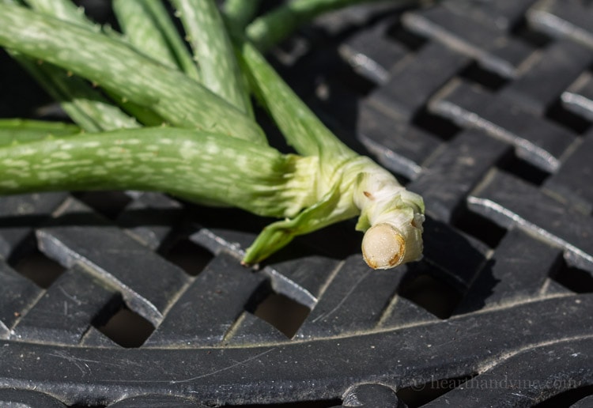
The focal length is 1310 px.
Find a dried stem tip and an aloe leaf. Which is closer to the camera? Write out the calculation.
Dried stem tip: pixel (383, 247), depth: about 33.8 cm
Aloe leaf: pixel (289, 109), depth: about 38.4 cm
Comparison: 33.8 < 38.4
Closer: dried stem tip
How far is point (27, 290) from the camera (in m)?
0.370
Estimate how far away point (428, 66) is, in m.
0.449
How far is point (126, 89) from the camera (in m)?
0.379
